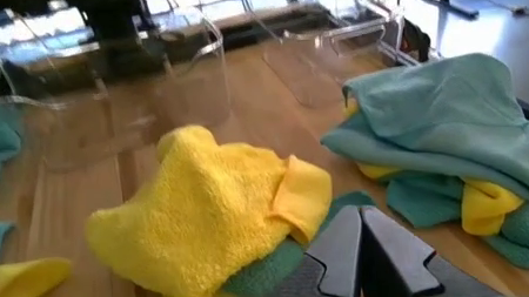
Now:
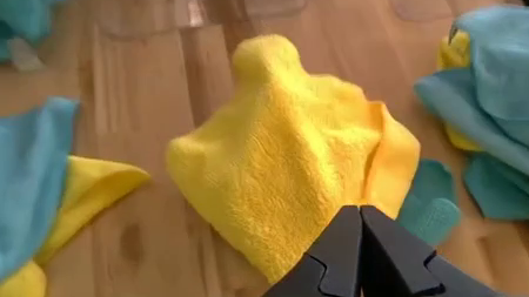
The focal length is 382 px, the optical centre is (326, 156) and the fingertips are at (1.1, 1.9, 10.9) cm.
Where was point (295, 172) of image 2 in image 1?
[199, 197]
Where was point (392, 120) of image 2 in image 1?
[297, 160]
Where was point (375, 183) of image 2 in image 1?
[283, 200]
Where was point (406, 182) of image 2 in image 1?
[321, 204]
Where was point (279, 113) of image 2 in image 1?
[184, 157]
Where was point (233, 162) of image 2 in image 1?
[142, 205]
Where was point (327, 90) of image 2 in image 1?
[236, 150]
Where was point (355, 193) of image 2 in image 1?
[262, 206]
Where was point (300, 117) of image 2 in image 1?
[204, 159]
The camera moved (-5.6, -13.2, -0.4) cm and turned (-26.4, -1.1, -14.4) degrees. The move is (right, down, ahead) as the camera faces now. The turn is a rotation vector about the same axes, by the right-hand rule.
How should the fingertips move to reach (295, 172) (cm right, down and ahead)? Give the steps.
Match in image 1: (199, 197)
Lens distortion: small
With the camera's turn undone = (199, 197) rotated by (26.4, 1.1, 14.4) degrees = (214, -19)
Shift in y = -19 - 172 = -191 px
Pixels from centre = -19 - 156 = -175 px
Depth = (focal length * move down - pixels from centre * move ahead) / shift = (382 * (-13.2) - (-175) * (-0.4)) / (-191) = (-5042.4 - 70) / (-191) = -5112.4 / (-191) = 26.8 cm
Right of the camera = (x - centre x) * depth / focal length = (295 - 326) * 26.8 / 382 = -2.2 cm
Down from the camera = (y - centre y) * depth / focal length = (172 - 156) * 26.8 / 382 = 1.1 cm
Offset = (right, down, depth) - fingertips = (-2.2, 1.1, 26.8) - (1.1, 1.9, 10.9) = (-3.3, -0.8, 15.9) cm
Between the fingers? no
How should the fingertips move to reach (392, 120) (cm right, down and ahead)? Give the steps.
Match in image 1: (297, 160)
Lens distortion: small
With the camera's turn undone = (297, 160) rotated by (26.4, 1.1, 14.4) degrees = (326, -34)
Shift in y = -34 - 120 = -154 px
Pixels from centre = -34 - 156 = -190 px
Depth = (focal length * move down - pixels from centre * move ahead) / shift = (382 * (-13.2) - (-190) * (-0.4)) / (-154) = (-5042.4 - 76) / (-154) = -5118.4 / (-154) = 33.2 cm
Right of the camera = (x - centre x) * depth / focal length = (392 - 326) * 33.2 / 382 = 5.7 cm
Down from the camera = (y - centre y) * depth / focal length = (120 - 156) * 33.2 / 382 = -3.1 cm
Offset = (right, down, depth) - fingertips = (5.7, -3.1, 33.2) - (1.1, 1.9, 10.9) = (4.6, -5.0, 22.3) cm
Between the fingers? no
